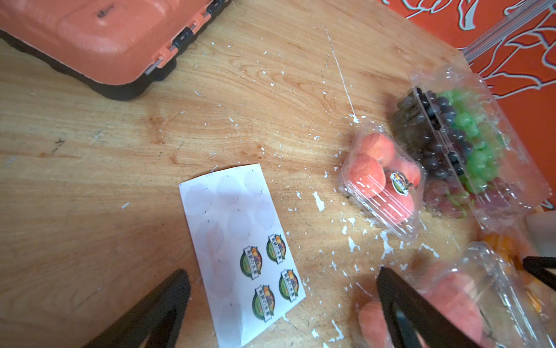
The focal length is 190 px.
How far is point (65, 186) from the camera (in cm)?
12.9
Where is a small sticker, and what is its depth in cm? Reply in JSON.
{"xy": [288, 284], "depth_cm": 16.4}
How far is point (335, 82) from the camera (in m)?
0.292
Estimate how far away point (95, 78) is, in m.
0.128
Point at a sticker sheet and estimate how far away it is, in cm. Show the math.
Position in the image: (252, 279)
Edge pixels: (199, 266), (287, 243)
Size in pixels = √((287 − 199)² + (266 − 243)²) = 91 px
Actual size ≈ 7.3 cm
Depth = focal length × actual size / size in pixels = 190 × 7.3 / 91 = 15.2 cm
